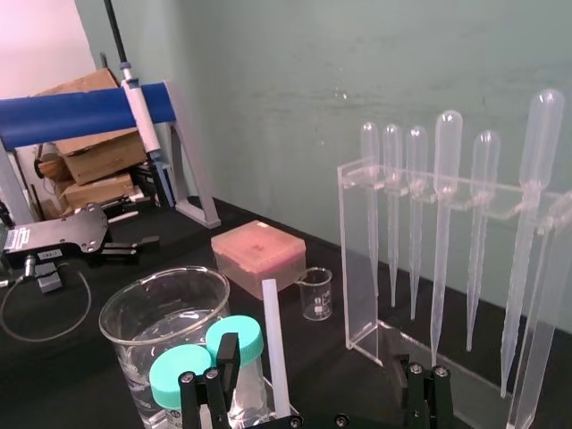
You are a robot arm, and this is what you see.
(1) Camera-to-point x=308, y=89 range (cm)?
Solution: about 85.9 cm
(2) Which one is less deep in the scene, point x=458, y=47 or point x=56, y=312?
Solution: point x=56, y=312
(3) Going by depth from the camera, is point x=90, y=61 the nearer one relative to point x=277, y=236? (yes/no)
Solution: no
